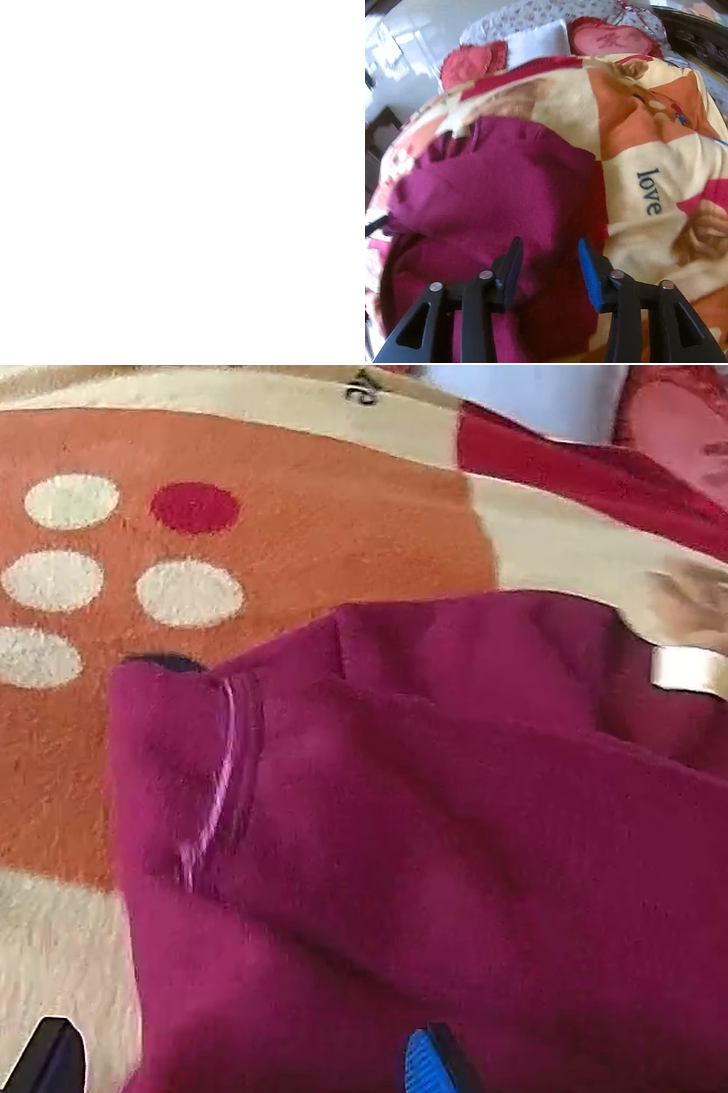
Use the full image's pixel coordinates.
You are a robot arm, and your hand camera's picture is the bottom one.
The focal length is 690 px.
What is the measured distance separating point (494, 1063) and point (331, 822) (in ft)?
0.22

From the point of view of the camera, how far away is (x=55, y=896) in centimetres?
17.0

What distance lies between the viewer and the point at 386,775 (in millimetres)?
161

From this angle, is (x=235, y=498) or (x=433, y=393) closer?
(x=235, y=498)

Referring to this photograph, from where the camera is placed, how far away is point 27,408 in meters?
0.30

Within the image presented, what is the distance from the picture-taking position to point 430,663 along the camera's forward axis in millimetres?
243

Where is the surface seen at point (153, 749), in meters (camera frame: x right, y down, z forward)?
(-0.056, 0.005, 0.178)

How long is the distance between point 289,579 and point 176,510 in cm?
5.5

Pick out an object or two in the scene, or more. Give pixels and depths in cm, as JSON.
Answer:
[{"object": "tan neck label", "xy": [696, 671], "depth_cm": 26.8}, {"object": "dark red fleece sweater", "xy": [532, 924], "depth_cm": 14.9}]

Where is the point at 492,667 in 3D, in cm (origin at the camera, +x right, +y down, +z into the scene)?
(4.5, -2.2, 24.1)

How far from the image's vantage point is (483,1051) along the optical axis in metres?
0.14

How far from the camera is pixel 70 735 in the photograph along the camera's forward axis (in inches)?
8.11

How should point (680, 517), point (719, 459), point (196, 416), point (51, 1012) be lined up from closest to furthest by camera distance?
point (51, 1012), point (196, 416), point (680, 517), point (719, 459)

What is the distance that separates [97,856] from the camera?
0.598ft

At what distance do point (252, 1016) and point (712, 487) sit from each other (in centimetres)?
89.4

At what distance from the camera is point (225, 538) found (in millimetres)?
262

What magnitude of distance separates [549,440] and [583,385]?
0.36 m

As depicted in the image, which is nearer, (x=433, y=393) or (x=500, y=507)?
(x=500, y=507)
